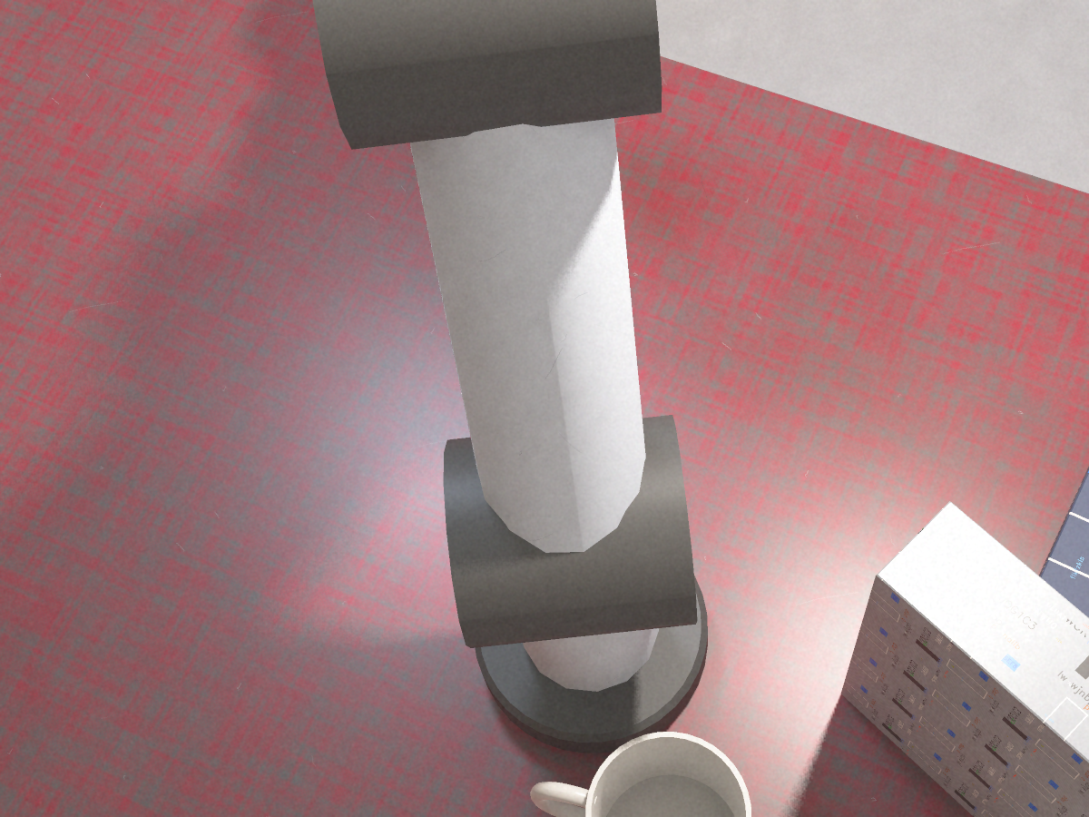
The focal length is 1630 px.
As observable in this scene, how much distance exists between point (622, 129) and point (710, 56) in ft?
3.54

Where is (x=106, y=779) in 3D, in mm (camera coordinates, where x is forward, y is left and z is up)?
(1014, 273, -231)

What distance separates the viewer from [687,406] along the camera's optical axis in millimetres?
1089

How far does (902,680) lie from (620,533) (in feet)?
0.65

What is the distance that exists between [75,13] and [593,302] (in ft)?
2.47

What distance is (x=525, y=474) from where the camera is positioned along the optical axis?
2.489ft

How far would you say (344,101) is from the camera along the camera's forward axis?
0.59m

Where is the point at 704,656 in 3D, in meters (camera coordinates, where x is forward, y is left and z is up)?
(0.988, -0.097, -0.151)

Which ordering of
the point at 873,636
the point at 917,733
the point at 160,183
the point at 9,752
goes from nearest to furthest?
the point at 873,636 < the point at 917,733 < the point at 9,752 < the point at 160,183

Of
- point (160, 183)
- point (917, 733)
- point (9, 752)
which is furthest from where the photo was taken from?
point (160, 183)

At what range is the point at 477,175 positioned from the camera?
0.63 m

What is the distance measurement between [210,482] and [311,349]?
11.6 cm

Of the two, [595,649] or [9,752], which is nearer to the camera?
[595,649]

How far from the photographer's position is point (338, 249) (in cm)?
116.4

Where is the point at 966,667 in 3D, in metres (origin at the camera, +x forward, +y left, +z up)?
(0.792, -0.205, -0.126)

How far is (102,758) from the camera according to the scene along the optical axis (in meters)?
1.02

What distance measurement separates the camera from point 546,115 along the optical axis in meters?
0.61

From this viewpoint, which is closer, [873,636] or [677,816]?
[873,636]

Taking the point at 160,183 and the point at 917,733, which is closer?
the point at 917,733

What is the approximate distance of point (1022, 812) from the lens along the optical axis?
882 millimetres

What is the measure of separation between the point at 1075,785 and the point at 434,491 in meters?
0.46

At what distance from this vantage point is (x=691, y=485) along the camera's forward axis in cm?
106.4

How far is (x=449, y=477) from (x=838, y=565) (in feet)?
1.07
